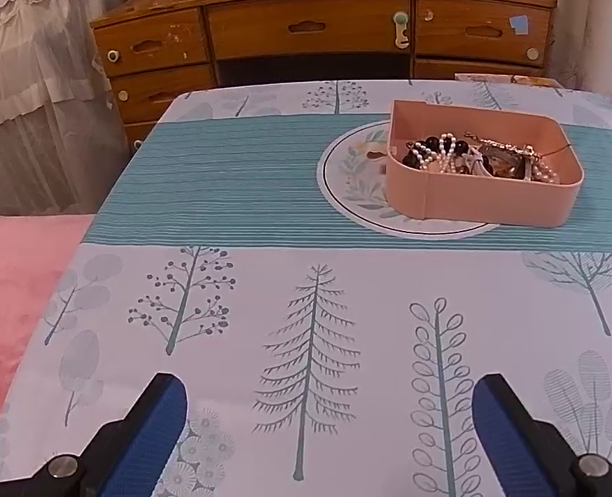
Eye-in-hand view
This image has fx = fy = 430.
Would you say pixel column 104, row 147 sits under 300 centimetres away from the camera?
Yes
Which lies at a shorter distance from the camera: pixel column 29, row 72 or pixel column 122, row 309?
pixel column 122, row 309
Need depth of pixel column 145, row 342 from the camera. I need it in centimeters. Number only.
29.8
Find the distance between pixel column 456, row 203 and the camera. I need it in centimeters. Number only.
34.2
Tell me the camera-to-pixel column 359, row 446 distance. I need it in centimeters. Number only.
23.0
